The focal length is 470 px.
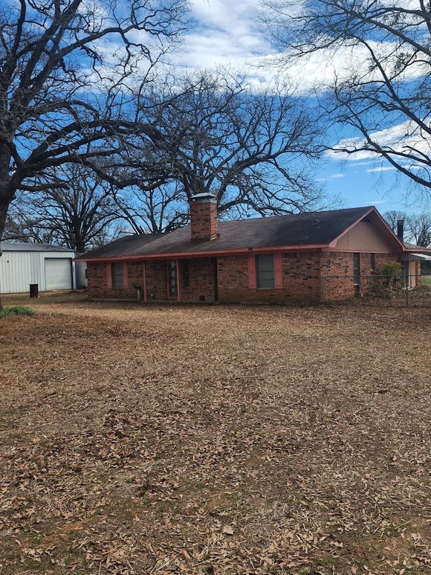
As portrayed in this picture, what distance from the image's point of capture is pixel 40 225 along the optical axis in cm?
3809

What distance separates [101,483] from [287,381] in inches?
130

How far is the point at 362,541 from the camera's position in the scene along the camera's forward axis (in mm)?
2833

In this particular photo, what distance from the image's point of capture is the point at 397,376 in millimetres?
6516

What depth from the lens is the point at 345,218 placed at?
18350 mm

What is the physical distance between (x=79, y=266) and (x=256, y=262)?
66.6 ft

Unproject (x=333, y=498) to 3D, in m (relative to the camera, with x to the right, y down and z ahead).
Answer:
(0.83, 1.49, 3.33)

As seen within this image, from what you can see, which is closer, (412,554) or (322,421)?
(412,554)

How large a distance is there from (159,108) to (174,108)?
1.37 feet

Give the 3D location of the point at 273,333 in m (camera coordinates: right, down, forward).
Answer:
(1.33, 1.04, 10.65)

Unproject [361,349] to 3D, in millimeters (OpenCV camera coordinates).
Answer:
(2647, 1129, 8512)

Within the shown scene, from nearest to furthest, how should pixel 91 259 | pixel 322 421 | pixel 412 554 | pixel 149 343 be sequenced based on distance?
pixel 412 554 → pixel 322 421 → pixel 149 343 → pixel 91 259

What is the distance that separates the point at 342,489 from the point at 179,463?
135 centimetres

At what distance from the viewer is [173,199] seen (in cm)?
3579

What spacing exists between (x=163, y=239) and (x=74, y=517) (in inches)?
832

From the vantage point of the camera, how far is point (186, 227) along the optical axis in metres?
25.1

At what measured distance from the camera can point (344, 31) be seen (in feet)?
44.6

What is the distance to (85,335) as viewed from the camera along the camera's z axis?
34.3 feet

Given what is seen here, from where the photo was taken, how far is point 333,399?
5562mm

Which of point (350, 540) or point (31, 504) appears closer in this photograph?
point (350, 540)

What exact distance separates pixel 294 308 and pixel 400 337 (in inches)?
252

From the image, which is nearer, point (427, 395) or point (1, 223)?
point (427, 395)

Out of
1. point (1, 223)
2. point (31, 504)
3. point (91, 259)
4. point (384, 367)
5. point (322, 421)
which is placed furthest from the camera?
point (91, 259)
